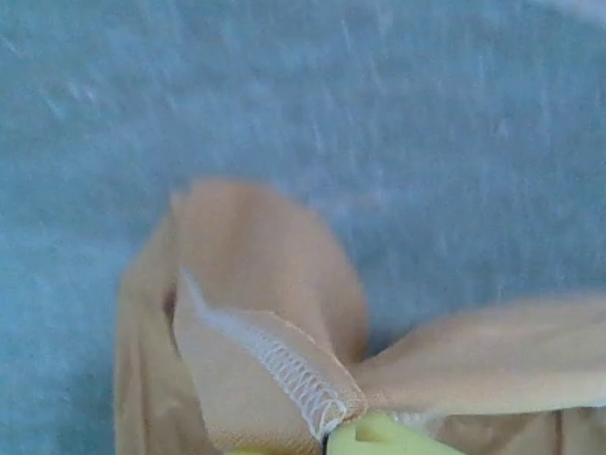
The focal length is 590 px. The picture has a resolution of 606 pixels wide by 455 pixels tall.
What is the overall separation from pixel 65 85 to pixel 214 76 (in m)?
0.104

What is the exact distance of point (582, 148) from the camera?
542 mm

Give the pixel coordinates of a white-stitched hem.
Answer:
(291,378)

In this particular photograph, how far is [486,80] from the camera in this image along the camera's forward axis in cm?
52.5

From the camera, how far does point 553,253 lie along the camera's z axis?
0.503 metres

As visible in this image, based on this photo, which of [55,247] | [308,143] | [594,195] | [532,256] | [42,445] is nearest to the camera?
[42,445]

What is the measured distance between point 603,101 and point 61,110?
0.487 m

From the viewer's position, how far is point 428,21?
1.704 ft

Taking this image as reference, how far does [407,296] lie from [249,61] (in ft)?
0.711

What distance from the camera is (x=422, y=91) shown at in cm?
49.9

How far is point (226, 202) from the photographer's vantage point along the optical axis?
41.3 centimetres

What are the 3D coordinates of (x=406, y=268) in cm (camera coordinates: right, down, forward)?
(8.0, 3.2, 45.5)

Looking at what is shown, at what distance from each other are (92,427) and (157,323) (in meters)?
0.072

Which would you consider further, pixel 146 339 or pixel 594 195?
pixel 594 195

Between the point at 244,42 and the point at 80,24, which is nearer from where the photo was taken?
the point at 80,24

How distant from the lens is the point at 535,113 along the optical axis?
1.753 feet

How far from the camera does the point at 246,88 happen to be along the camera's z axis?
448mm

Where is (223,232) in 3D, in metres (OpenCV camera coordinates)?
(-0.052, 0.003, 0.396)
